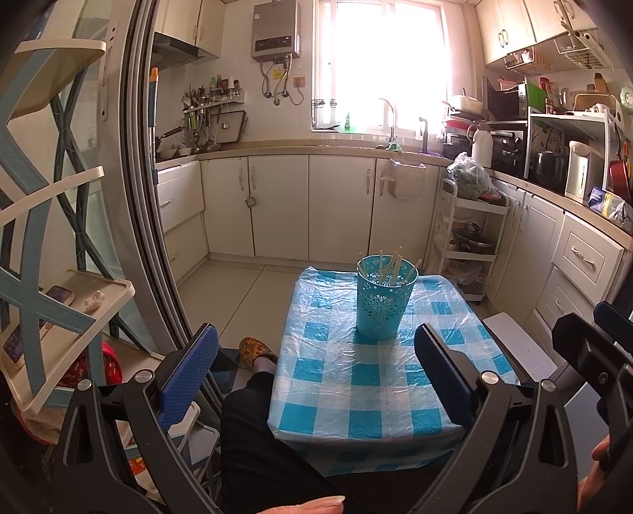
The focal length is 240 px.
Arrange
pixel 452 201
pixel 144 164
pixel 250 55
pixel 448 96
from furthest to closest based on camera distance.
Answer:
pixel 448 96 > pixel 250 55 > pixel 452 201 > pixel 144 164

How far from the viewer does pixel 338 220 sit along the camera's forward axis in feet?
4.654

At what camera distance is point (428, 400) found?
1.177ft

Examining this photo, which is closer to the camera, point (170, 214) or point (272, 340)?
point (272, 340)

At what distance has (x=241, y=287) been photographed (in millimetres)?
1422

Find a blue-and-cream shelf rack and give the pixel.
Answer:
(58, 313)

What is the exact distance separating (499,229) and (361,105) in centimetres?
131.8

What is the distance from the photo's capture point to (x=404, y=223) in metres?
1.350

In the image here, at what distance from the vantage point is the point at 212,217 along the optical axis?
1.525m

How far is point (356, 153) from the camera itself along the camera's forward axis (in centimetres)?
122.5

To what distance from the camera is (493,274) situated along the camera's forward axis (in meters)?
1.128

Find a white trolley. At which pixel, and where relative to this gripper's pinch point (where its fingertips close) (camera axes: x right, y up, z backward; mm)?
(460, 255), offset (765, 44, -984)

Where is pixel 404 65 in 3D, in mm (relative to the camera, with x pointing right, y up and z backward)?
(702, 1499, -1375)

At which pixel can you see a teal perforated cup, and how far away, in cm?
[382,300], 45.4 cm

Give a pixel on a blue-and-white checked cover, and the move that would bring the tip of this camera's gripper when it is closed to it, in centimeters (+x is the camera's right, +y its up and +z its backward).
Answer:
[356,379], offset (8.1, -20.0, -29.0)

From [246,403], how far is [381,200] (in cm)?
121.5

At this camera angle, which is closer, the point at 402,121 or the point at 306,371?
the point at 306,371

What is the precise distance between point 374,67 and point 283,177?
47.39 inches

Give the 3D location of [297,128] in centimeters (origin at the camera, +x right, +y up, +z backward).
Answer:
(-12.9, 98.4, -168.0)

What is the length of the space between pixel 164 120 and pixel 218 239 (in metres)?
1.166

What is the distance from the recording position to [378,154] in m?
1.204
